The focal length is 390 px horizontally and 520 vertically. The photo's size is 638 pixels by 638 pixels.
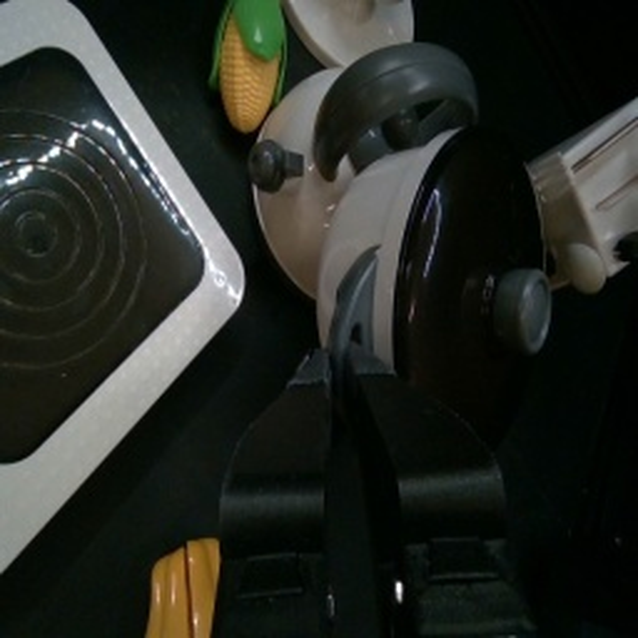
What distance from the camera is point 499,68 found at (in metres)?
0.435

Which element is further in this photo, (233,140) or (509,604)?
(233,140)

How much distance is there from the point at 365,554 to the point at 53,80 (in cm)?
26.4

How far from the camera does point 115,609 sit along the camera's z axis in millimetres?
188

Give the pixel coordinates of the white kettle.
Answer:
(337, 175)

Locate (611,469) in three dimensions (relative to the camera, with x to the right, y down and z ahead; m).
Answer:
(0.293, 0.112, 0.386)

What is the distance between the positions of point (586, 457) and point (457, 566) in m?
0.391

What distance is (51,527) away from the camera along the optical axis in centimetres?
18.3

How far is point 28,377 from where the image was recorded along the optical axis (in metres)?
0.162

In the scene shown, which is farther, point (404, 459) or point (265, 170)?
point (265, 170)

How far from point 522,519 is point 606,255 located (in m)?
0.170

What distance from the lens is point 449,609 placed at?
0.210ft

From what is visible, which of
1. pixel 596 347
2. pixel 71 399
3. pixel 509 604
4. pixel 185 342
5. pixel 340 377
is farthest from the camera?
pixel 596 347

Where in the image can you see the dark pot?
[467, 262]

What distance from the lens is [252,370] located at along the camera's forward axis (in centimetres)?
24.2

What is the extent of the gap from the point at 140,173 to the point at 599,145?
11.24 inches

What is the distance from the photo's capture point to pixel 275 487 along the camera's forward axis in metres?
0.072

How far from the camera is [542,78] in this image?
474 millimetres

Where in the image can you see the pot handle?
[355, 312]

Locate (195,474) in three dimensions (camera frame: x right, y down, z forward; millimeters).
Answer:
(-68, 64, 216)
